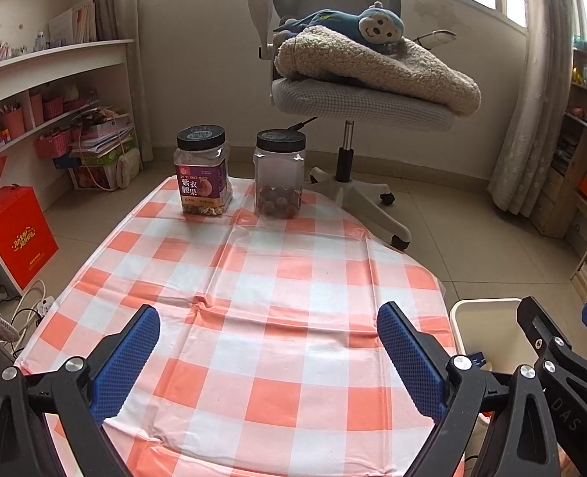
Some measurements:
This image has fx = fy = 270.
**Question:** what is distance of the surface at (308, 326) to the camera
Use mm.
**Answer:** approx. 348 mm

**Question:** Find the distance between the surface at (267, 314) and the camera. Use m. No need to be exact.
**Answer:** approx. 0.36 m

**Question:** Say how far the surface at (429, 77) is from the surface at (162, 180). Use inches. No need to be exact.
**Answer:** approx. 49 in

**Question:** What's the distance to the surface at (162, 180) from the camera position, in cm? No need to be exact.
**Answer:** approx. 123 cm

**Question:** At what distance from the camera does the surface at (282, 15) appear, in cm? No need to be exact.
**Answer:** approx. 69 cm

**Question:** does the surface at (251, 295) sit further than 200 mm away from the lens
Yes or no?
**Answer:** yes

